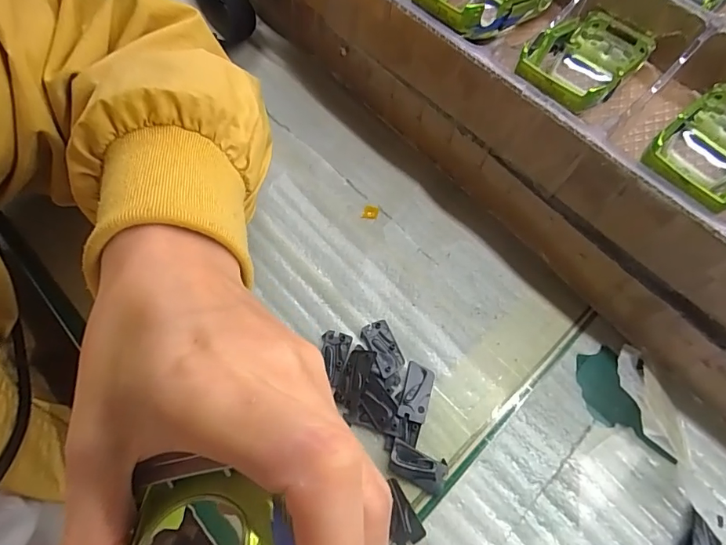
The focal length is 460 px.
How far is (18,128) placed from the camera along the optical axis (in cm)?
22.0

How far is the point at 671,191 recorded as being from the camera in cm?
22.3

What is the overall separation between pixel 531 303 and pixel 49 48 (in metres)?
0.311

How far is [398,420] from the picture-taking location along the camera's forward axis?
0.266 m

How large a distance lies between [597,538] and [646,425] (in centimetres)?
6.7

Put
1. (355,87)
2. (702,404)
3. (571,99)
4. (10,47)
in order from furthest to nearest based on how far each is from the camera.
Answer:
(355,87), (702,404), (571,99), (10,47)

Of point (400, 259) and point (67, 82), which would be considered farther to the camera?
point (400, 259)

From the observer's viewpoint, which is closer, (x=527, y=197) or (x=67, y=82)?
(x=67, y=82)

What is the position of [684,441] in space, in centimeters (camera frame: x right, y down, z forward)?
(18.6, 9.7, 26.7)

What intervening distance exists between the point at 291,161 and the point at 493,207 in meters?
0.152

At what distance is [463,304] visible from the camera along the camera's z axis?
303mm

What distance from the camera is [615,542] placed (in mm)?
246

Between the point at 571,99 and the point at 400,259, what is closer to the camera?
the point at 571,99

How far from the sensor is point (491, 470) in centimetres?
26.0

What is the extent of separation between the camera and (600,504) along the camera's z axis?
25.3 centimetres

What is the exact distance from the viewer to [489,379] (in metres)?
0.283

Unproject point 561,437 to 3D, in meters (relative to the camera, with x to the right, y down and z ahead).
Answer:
(0.116, 0.095, 0.269)

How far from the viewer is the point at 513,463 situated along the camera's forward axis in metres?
0.262

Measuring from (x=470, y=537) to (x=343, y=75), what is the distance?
330mm

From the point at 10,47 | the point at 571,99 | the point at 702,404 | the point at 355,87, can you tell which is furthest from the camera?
the point at 355,87

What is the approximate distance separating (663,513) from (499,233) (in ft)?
0.618

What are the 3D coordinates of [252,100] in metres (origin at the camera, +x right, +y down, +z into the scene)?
(-0.059, -0.093, 0.243)

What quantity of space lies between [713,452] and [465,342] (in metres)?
0.153
